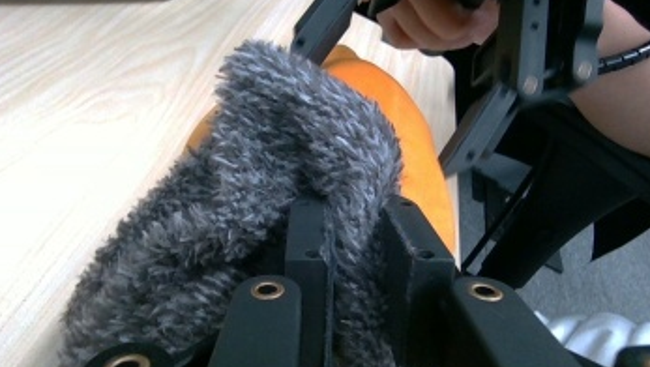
the spot at pixel (x=502, y=294) camera range: 6.8 centimetres
nearer the camera, the spot at pixel (x=94, y=40) or the grey cloth seen at (x=246, y=218): The grey cloth seen at (x=246, y=218)
Euclidean the spot at pixel (x=94, y=40)–the grey cloth seen at (x=246, y=218): 26.7 centimetres
farther from camera (the spot at pixel (x=306, y=154) vs the spot at pixel (x=632, y=317)): The spot at pixel (x=632, y=317)
sensor-to-spot at pixel (x=547, y=311) distance: 123.8 centimetres
viewer distance to the spot at pixel (x=139, y=72): 27.9 centimetres
